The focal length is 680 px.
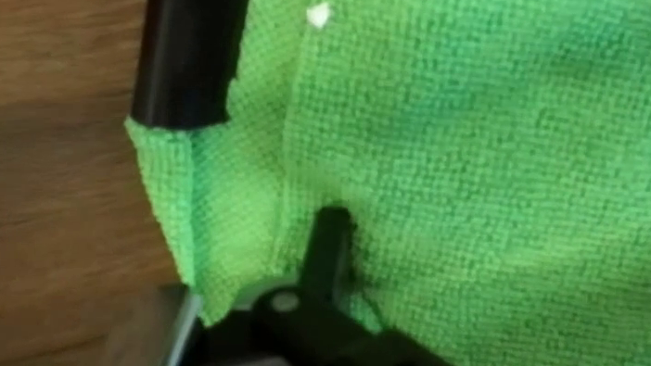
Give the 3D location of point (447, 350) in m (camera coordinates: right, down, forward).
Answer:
(0.029, 0.040, 0.160)

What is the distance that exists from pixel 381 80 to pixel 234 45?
32 mm

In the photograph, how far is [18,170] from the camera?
167 mm

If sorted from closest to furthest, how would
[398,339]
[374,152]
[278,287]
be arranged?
[398,339] → [278,287] → [374,152]

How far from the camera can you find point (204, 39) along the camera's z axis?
142mm

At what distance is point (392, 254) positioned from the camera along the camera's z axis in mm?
152

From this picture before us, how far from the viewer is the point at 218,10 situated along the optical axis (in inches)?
5.51

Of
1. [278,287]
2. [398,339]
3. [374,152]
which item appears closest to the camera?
[398,339]

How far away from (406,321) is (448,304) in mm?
11

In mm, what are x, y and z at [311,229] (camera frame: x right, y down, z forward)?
(-3, 10, 147)

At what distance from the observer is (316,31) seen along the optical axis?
14.0cm

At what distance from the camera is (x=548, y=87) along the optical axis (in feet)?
0.445

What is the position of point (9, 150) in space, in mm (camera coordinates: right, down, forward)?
(-70, -8, 166)

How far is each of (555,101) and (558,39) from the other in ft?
0.043

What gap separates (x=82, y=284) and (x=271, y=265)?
0.159 ft

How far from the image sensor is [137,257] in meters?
0.171

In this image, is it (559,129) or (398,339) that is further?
(559,129)

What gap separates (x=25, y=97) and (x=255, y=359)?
0.286 feet

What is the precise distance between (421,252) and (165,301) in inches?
2.26

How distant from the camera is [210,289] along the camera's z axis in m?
0.166

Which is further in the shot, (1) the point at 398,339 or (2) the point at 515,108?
(2) the point at 515,108

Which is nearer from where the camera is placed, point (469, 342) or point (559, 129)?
point (559, 129)

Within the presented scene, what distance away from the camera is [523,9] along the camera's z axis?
0.129 metres
